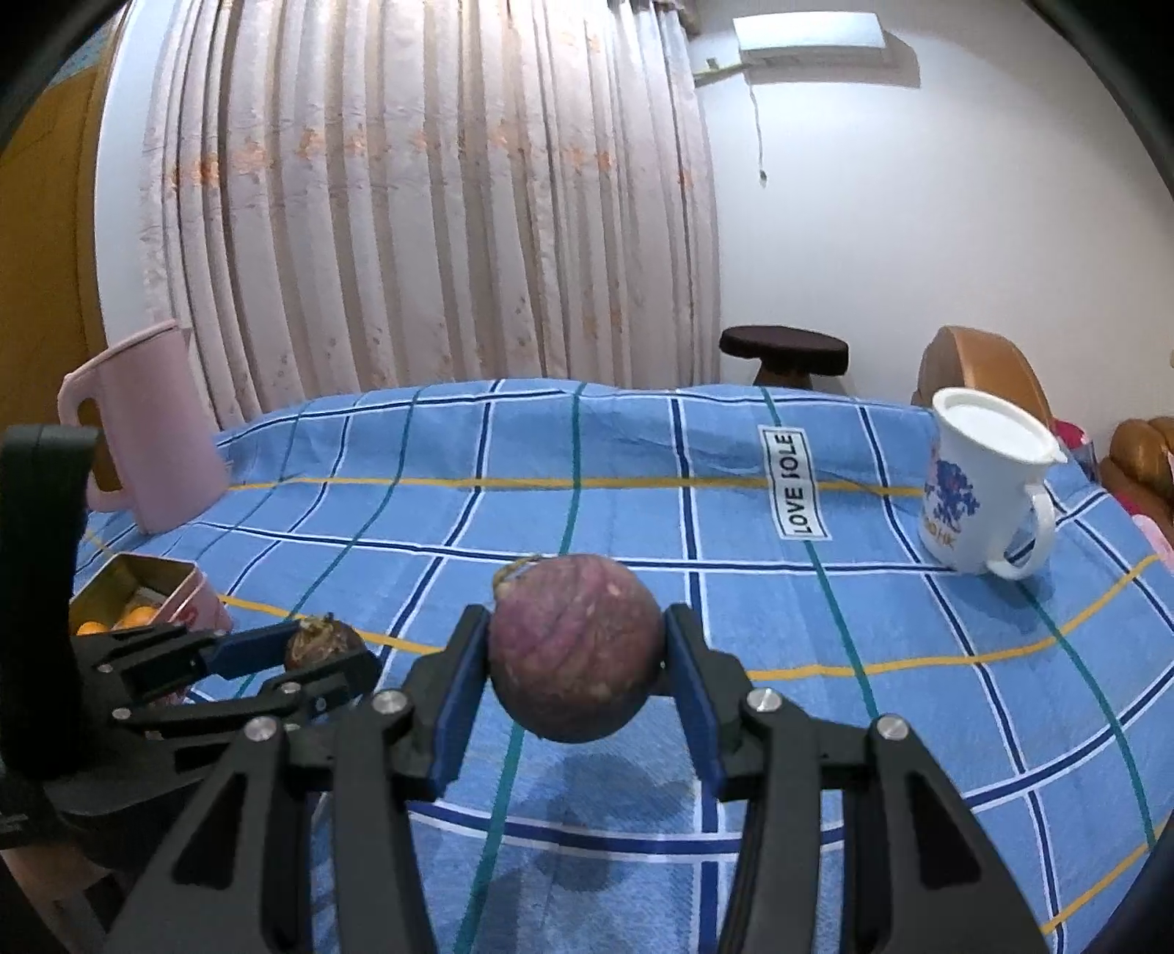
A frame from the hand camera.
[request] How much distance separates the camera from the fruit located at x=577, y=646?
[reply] approximately 9.5 cm
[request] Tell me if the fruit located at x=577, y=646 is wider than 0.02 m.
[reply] yes
